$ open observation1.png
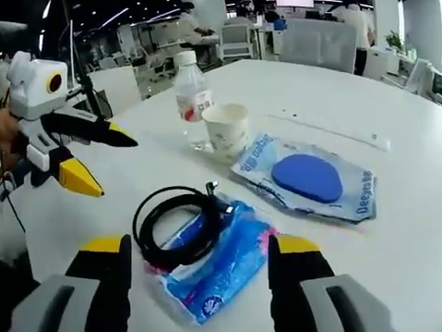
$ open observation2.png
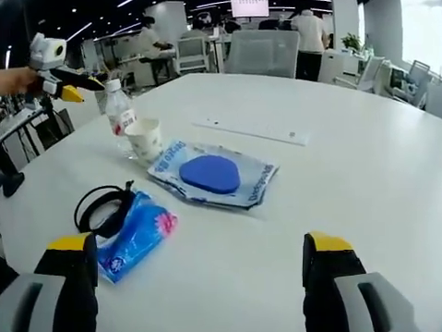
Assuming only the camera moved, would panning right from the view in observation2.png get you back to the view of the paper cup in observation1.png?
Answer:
no
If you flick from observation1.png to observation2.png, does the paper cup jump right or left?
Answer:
left
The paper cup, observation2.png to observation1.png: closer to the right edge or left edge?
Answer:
right edge
